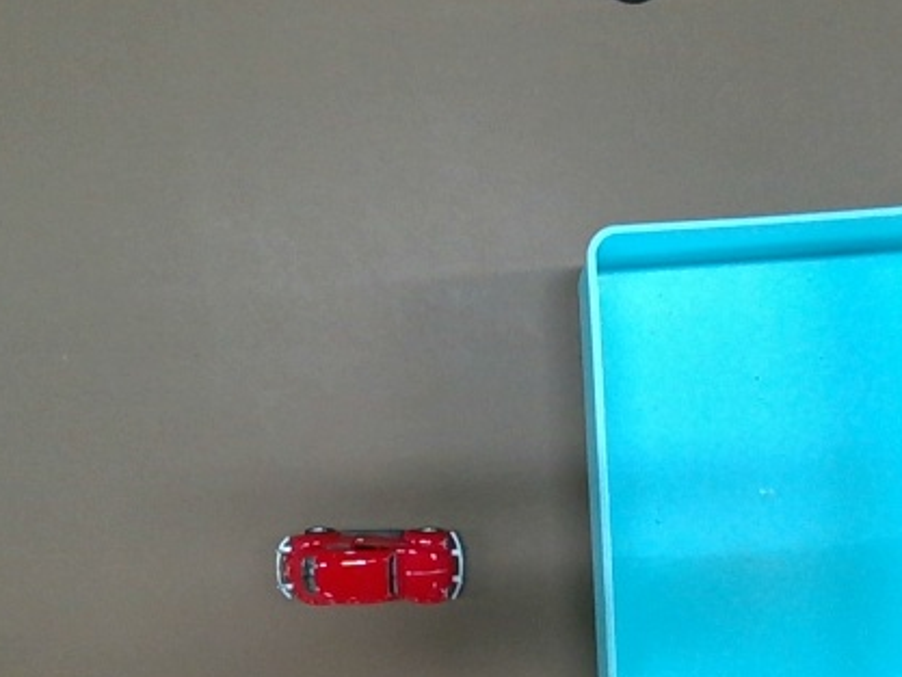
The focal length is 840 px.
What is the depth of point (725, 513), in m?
0.53
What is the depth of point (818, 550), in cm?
52.9
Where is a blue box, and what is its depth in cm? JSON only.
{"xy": [831, 392], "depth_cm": 51.8}
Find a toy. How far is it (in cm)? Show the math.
Position in the image: (325, 565)
Edges: (277, 565), (463, 565)
Size in pixels = 463 − 277 = 186 px
Physical size ≈ 11.6 cm
Depth = focal length × physical size ÷ size in pixels = 840 × 11.6 ÷ 186 = 52.4 cm
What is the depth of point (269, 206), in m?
0.51
